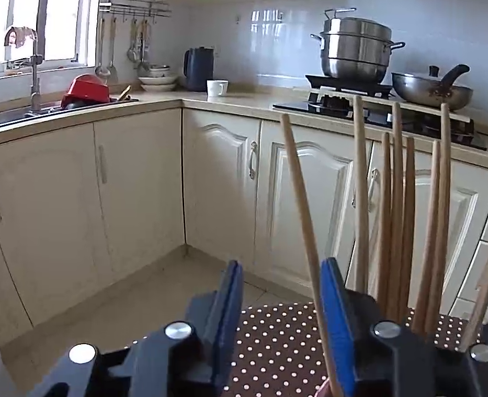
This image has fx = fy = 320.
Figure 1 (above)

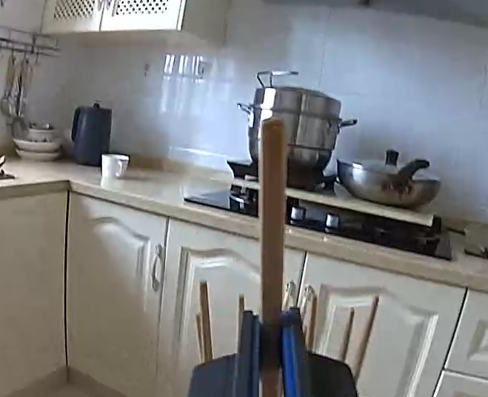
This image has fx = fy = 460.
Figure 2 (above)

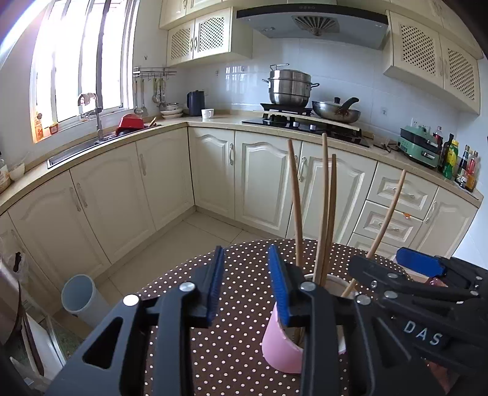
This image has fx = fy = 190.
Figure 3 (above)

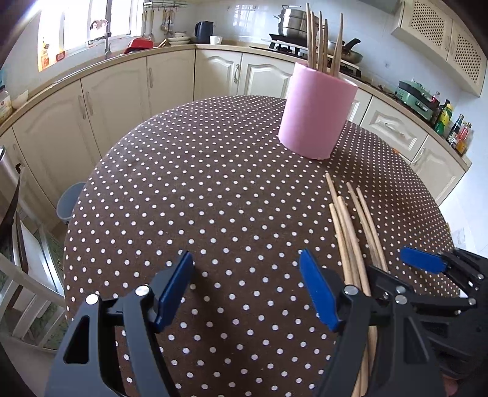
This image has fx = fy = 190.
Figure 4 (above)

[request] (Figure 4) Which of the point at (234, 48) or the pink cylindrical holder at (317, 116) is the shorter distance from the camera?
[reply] the pink cylindrical holder at (317, 116)
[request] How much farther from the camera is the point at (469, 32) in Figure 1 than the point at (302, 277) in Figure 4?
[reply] 2.8 ft
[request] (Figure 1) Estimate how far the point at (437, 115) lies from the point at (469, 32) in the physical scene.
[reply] 1.8 ft
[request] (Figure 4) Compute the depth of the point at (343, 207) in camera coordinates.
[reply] 0.6 ft
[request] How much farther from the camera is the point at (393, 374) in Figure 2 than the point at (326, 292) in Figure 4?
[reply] 3.2 ft
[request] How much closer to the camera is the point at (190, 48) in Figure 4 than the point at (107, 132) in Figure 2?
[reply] 2.7 ft
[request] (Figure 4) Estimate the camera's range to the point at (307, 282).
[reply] 0.3 ft
